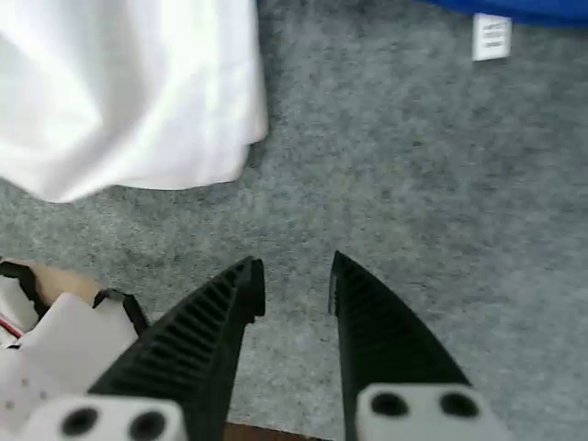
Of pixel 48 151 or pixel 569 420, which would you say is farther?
pixel 569 420

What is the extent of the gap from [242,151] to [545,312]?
197 millimetres

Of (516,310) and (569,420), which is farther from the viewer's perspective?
(569,420)

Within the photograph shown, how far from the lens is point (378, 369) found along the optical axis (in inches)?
3.39

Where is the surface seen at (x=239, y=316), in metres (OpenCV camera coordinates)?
(-0.014, 0.028, 0.117)

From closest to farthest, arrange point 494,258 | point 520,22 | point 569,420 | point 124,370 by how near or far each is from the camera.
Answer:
point 124,370
point 520,22
point 494,258
point 569,420

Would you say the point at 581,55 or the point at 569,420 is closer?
the point at 581,55

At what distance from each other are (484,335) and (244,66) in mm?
202

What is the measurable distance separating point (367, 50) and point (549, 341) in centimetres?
20.4

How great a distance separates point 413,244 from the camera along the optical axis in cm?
22.1

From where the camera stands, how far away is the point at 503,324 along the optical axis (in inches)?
9.64

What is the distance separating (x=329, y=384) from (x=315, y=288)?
0.07 meters

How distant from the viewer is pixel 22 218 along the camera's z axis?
0.700 feet

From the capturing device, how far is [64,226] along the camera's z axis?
215 millimetres

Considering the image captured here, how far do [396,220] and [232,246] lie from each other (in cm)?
8.6

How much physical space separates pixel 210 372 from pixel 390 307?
0.154 feet

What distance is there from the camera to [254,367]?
255 millimetres

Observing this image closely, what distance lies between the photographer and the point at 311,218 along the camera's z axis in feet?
0.70

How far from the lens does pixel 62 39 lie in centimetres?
17.0

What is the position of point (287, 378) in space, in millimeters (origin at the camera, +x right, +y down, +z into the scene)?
(-1, 101, 260)

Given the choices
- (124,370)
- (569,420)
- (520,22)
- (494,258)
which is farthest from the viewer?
(569,420)

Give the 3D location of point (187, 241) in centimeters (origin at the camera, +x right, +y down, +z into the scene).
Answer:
(-5.3, 1.4, 21.8)

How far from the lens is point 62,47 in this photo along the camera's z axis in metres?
0.17
